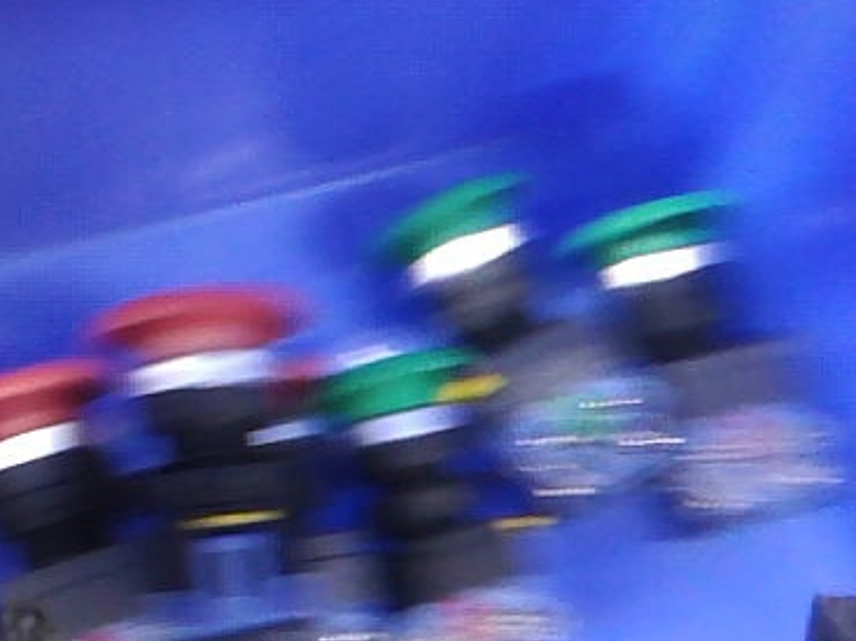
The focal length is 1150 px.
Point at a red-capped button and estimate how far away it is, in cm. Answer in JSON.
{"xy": [24, 399], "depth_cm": 20.3}
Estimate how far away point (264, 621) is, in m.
0.210
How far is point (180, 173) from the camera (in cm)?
23.0
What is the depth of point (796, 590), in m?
0.263
